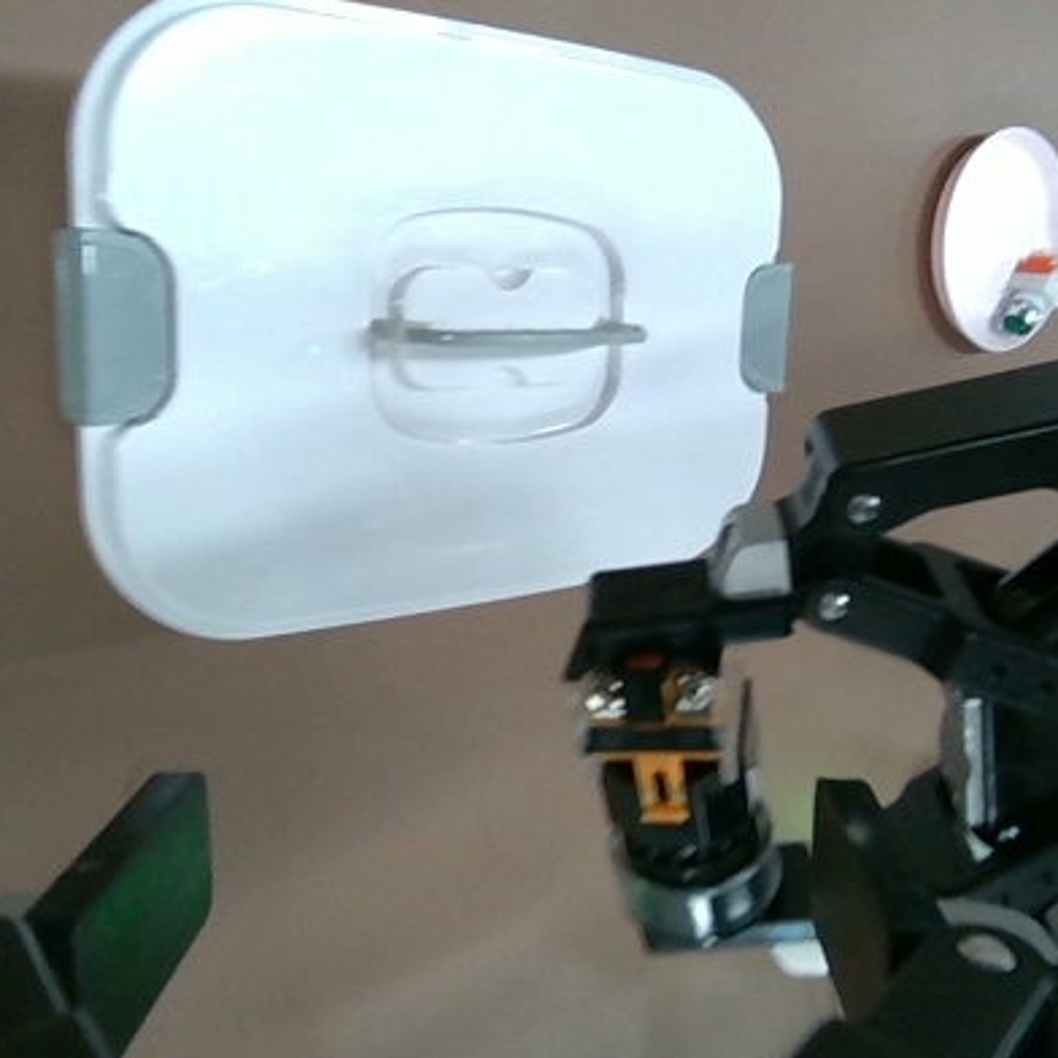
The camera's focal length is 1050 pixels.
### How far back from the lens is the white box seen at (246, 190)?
36.3 centimeters

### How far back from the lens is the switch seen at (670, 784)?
18.8 centimeters

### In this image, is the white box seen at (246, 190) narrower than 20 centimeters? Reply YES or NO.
NO

